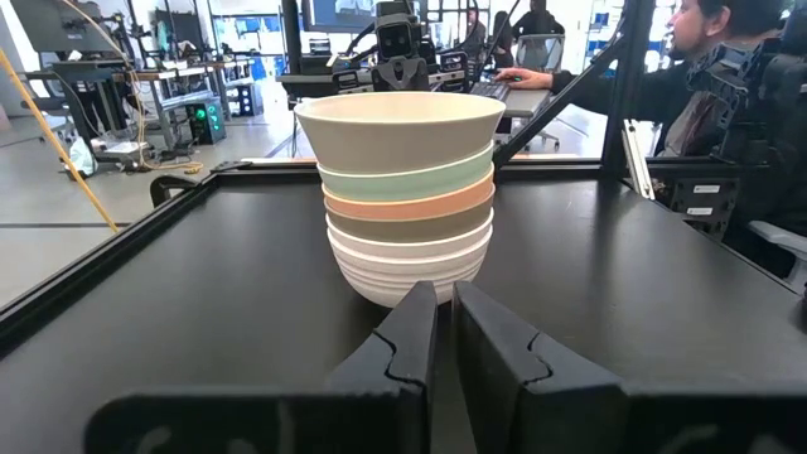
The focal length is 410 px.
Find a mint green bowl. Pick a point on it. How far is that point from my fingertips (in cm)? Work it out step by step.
Where the fingertips would meet: at (444, 302), depth ≈ 11.0 cm
Mint green bowl: at (438, 180), depth ≈ 30.2 cm
Forward = object depth - fingertip depth = 30.2 - 11.0 = 19.2 cm
Right of the fingertips ≈ 1.3 cm
Down from the fingertips ≈ -5.6 cm
Straight-line distance = √(forward² + right² + down²) = √(19.2² + 1.3² + (-5.6)²) = 20.0 cm
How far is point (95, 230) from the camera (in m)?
2.742
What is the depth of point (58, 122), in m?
4.439
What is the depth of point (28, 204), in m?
3.162
